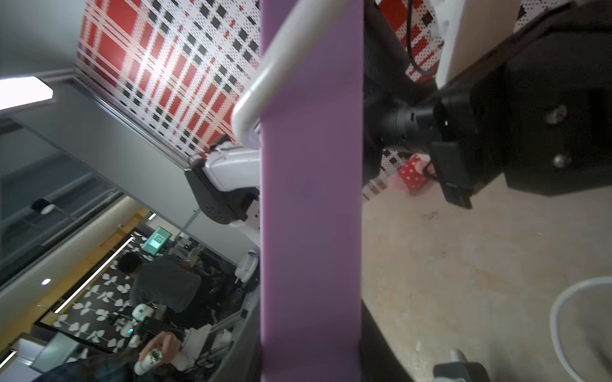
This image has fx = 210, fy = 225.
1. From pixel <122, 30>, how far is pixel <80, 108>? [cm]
34.6 centimeters
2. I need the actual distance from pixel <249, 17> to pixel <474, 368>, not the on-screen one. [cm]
74.5 centimeters
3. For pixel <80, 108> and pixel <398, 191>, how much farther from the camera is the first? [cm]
10.8 centimeters
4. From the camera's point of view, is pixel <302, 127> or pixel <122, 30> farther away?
pixel <122, 30>
